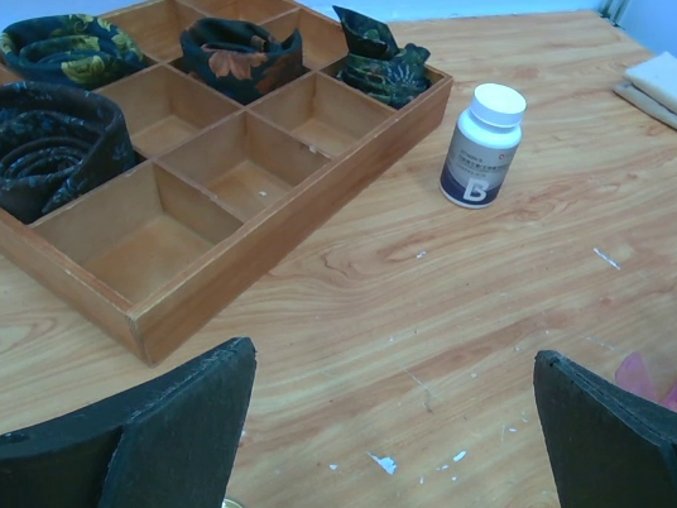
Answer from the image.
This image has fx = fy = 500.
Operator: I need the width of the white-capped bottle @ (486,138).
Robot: 4.7cm
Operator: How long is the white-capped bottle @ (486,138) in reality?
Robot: 9.4cm
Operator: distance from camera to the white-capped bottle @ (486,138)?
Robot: 36.0cm
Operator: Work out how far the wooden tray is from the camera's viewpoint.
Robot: 37.5cm
